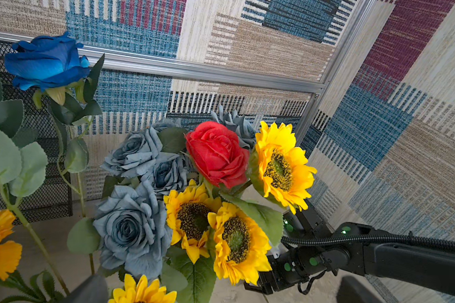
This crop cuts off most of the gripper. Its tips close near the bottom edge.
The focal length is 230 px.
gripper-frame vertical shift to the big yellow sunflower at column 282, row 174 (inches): 1.4 down
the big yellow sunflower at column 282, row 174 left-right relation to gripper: right
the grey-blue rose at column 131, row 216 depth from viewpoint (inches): 9.5
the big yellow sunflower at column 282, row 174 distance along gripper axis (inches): 5.7
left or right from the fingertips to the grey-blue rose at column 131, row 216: left
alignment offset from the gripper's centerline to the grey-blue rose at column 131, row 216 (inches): 4.0 left; 2.9 down
